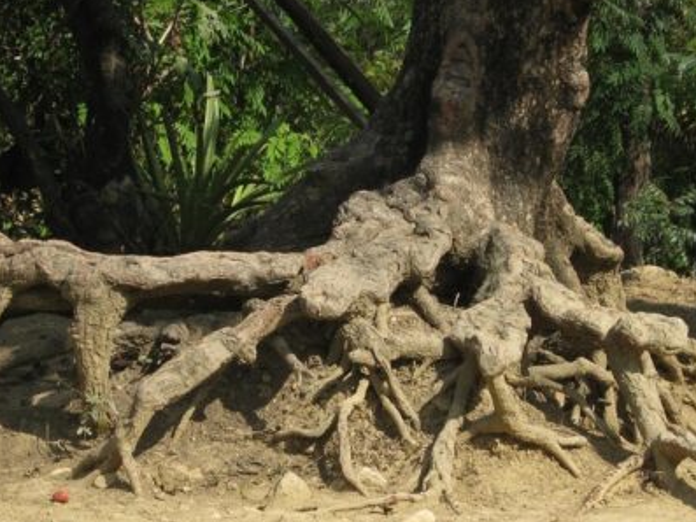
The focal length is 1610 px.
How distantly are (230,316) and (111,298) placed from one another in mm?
626

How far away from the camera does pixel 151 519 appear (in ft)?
15.4

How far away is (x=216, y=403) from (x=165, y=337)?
0.45 m

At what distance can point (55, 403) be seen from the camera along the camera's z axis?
5850mm

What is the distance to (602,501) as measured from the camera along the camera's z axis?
5015mm

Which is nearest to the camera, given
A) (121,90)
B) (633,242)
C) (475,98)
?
(475,98)

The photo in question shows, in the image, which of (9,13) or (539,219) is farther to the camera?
(9,13)

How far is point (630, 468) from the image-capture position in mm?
5163

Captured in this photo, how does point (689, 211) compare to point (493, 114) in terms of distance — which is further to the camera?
point (689, 211)

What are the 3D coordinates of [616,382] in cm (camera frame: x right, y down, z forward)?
(94, 42, 561)

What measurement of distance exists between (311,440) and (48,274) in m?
1.06

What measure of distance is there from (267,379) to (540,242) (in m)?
1.50

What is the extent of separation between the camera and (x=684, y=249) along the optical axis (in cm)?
1360

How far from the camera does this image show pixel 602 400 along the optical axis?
572 cm

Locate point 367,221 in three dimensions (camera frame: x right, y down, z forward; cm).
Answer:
(7, -15, 600)

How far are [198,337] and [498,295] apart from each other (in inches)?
43.4

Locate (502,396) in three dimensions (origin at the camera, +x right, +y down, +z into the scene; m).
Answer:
(0.49, 0.43, 5.12)

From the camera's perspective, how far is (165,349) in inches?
230

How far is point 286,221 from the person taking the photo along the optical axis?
6.64 m

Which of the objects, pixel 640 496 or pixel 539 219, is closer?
pixel 640 496

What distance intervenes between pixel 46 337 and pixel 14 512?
1.91m

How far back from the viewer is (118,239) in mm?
7827

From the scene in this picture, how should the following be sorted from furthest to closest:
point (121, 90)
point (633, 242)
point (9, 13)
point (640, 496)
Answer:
point (633, 242)
point (9, 13)
point (121, 90)
point (640, 496)
